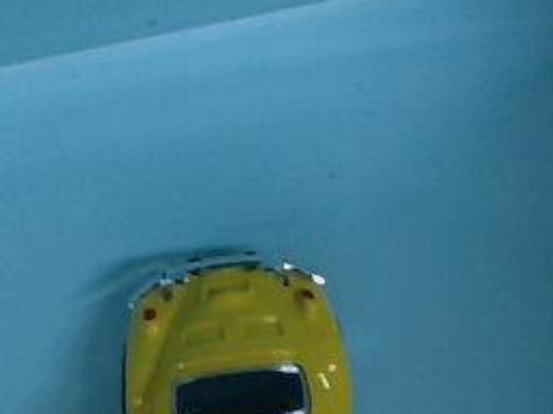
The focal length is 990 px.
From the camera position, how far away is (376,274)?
22.9 cm

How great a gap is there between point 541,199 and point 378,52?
0.049 m

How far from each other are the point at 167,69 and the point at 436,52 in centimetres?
6.1

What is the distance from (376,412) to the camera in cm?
23.3

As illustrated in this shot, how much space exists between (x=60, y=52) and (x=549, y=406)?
0.136m

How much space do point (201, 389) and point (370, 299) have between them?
0.183 ft

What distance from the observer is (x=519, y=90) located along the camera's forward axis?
0.225 metres

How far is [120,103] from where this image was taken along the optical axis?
220mm

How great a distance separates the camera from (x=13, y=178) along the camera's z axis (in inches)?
8.69

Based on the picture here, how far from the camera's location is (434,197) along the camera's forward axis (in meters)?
0.227

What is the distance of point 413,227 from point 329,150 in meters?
0.026

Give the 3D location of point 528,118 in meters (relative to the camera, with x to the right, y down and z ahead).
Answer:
(0.056, -0.020, 0.226)

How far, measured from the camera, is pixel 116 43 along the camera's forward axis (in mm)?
218

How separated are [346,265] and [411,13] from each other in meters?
0.059

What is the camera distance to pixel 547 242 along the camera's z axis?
0.754 feet

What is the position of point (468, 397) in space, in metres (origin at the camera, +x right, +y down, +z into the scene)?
(0.043, 0.043, 0.234)

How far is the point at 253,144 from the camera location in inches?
8.78

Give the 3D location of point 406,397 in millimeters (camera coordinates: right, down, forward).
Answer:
(29, 43, 233)
